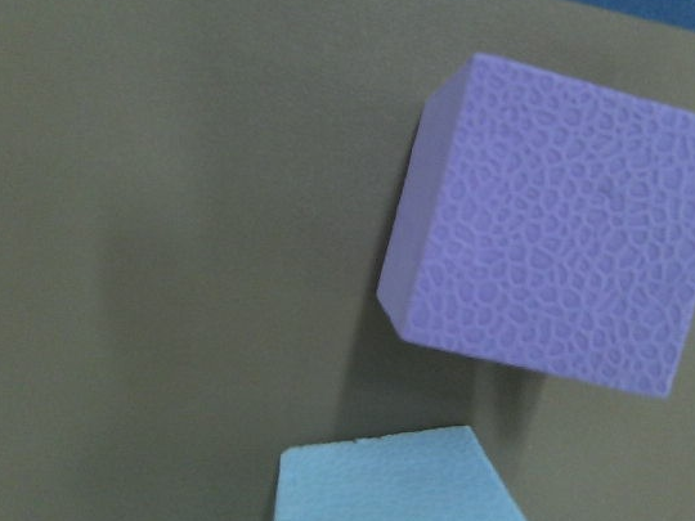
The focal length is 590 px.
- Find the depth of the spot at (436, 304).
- 0.123m
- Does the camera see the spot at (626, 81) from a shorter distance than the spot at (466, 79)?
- no
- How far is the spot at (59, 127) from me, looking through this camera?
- 0.174m
